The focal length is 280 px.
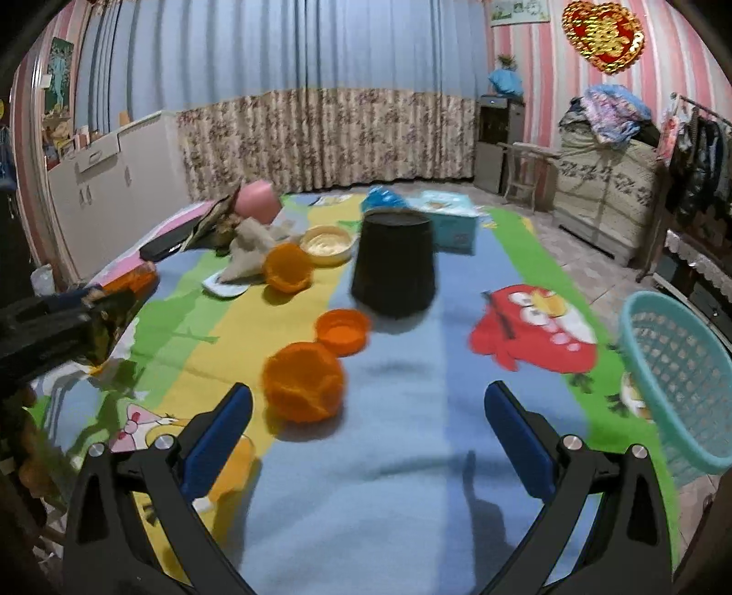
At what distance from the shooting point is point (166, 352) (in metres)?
0.190

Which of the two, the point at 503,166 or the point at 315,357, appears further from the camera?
the point at 503,166

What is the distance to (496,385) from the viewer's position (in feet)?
0.320

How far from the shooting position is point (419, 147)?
2440 millimetres

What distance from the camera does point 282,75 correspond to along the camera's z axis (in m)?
1.626

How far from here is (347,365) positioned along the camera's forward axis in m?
0.185

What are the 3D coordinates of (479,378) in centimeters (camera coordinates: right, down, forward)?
(7.5, 5.2, 17.2)

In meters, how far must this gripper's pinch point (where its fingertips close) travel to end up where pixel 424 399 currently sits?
0.051

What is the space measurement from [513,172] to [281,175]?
210.2 cm

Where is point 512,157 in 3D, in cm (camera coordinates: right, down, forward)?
(136.0, -133.2, 212.9)

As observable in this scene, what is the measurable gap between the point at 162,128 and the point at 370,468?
1.840 m

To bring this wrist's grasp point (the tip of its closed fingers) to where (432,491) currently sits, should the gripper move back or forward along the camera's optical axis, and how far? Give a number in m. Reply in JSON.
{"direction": "back", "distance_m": 0.019}

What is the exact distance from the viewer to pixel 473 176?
8.964 ft

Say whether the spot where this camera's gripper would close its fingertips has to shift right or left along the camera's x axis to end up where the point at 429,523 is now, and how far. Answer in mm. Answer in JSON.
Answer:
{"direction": "right", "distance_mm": 28}

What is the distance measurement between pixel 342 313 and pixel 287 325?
0.046 m

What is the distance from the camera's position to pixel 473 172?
8.941 ft

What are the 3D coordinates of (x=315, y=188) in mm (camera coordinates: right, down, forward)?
(-457, -994, 2345)

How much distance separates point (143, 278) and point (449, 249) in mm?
366

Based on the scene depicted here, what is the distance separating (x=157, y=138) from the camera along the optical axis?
1.081 m

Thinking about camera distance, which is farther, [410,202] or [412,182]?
[412,182]

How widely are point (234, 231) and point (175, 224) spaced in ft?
0.822

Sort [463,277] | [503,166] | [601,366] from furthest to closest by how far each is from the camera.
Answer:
[503,166] → [463,277] → [601,366]

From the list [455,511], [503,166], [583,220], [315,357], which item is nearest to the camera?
[455,511]

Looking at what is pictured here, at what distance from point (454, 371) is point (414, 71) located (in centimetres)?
283.3

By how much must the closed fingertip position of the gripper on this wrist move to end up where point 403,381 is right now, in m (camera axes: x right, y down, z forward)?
(0.022, 0.015, 0.042)

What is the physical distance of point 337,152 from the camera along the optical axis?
87.19 inches
